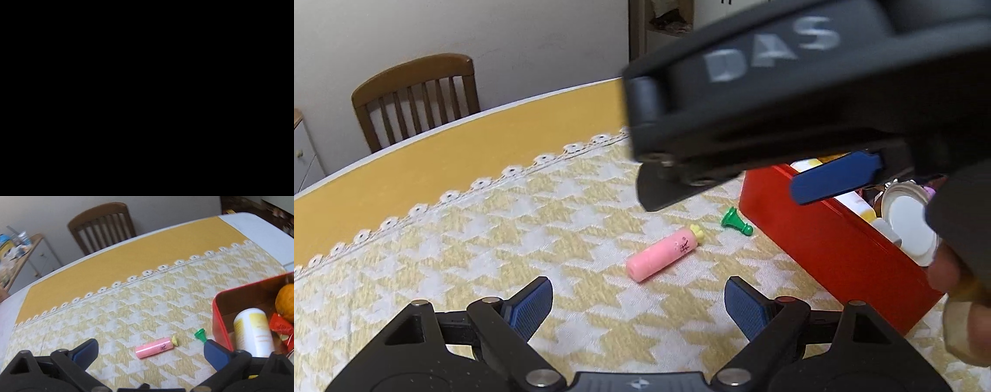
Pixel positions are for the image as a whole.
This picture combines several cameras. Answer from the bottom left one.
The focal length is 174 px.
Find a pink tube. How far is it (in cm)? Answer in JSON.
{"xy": [154, 347], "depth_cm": 23.1}
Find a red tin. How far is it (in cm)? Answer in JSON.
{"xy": [220, 318], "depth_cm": 17.6}
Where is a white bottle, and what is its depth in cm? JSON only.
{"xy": [253, 330], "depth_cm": 16.5}
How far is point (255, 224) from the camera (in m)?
0.394
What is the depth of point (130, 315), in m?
0.298
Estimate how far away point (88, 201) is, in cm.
91.6
